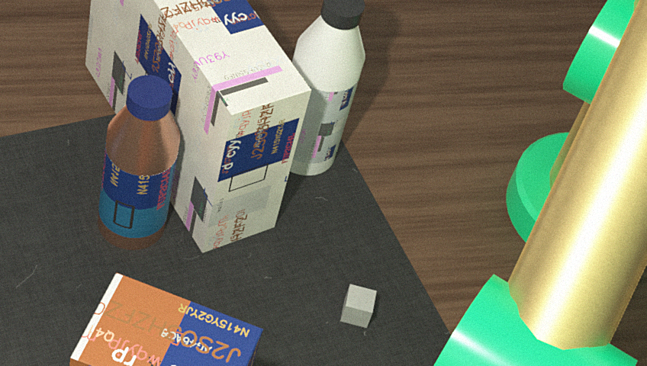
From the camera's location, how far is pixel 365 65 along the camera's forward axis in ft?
3.97

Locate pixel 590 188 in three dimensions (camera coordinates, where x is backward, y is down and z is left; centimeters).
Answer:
(-85.8, 0.3, -16.2)

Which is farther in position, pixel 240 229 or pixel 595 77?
pixel 240 229

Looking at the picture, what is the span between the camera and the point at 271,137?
981 mm

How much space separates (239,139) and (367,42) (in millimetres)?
300

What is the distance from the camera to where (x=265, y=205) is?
3.439 feet

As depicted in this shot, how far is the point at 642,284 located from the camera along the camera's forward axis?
3.662ft

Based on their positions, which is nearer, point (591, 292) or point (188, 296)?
point (591, 292)

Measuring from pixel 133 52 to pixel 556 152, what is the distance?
0.35m

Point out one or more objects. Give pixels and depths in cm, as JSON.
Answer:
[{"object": "cube", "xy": [358, 306], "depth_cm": 102.5}, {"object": "box", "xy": [212, 104], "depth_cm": 95.4}]

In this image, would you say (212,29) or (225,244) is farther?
(225,244)

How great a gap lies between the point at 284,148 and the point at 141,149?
0.341ft

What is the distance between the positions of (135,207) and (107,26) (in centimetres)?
16.0

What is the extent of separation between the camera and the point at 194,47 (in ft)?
3.16

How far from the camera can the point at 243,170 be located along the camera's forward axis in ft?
3.26

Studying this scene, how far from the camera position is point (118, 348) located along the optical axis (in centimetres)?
80.3

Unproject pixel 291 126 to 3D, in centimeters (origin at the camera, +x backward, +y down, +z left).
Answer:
(-98.3, -4.0, 2.3)

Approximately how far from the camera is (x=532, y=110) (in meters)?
1.21
